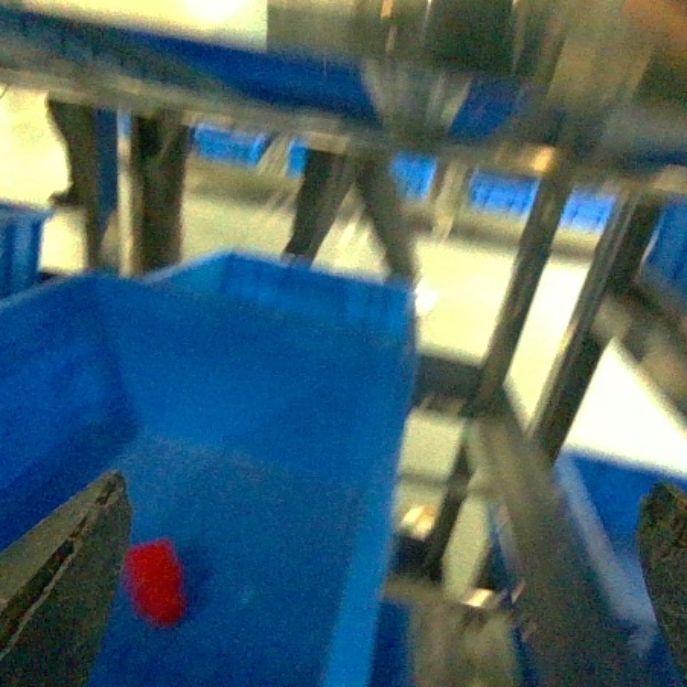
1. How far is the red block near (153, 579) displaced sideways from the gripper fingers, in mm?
Around 135 millimetres left.
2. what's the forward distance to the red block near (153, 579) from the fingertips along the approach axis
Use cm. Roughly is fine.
Roughly 21 centimetres.
